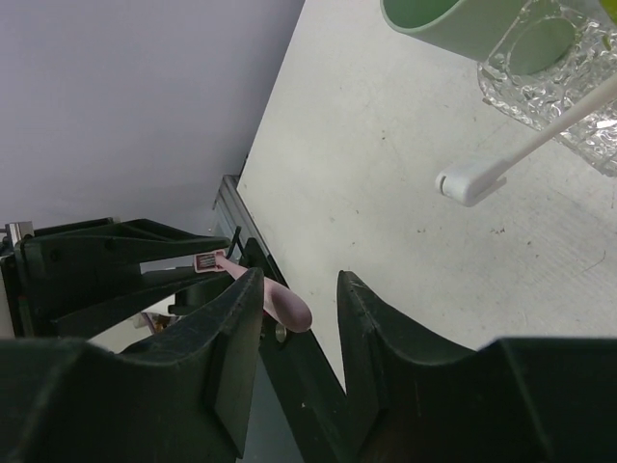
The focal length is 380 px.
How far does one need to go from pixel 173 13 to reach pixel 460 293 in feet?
1.889

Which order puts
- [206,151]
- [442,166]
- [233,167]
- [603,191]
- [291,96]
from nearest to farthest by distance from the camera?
[603,191]
[442,166]
[291,96]
[206,151]
[233,167]

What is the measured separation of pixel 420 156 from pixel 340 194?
0.423ft

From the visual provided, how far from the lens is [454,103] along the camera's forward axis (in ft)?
1.167

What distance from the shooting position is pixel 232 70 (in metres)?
0.675

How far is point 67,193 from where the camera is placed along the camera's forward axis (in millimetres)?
688

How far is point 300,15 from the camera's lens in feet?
1.974

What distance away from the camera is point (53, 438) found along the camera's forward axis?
0.030m

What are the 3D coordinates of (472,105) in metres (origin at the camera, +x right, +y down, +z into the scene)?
(0.150, -0.112, 0.339)

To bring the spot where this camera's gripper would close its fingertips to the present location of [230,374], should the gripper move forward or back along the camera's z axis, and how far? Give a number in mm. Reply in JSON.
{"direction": "back", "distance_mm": 67}

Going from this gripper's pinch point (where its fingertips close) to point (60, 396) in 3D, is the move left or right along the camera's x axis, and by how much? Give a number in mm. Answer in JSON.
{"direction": "left", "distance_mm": 17}

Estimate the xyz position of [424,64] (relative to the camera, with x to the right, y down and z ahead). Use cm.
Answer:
(12.1, -17.0, 38.7)

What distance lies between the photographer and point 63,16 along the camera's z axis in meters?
0.529

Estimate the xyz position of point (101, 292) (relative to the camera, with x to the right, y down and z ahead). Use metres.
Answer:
(-0.128, 0.039, 0.236)

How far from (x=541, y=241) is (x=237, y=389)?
0.906 ft

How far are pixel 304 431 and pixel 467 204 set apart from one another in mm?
449

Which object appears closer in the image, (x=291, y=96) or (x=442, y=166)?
(x=442, y=166)

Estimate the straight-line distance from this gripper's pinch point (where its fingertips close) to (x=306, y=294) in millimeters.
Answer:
395

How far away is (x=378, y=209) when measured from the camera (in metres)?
0.429

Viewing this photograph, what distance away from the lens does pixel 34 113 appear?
586 mm

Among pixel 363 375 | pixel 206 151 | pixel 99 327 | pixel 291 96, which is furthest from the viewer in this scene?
pixel 206 151

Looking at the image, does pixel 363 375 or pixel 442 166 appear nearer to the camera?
pixel 363 375

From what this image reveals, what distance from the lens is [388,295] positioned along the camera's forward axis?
1.344 feet

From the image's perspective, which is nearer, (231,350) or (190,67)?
(231,350)

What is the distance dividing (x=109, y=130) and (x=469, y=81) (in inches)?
22.79

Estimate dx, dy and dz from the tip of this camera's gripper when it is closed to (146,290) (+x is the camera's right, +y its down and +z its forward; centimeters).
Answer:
(-10.4, 2.2, 10.3)

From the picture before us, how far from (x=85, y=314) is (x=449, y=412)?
0.237 metres
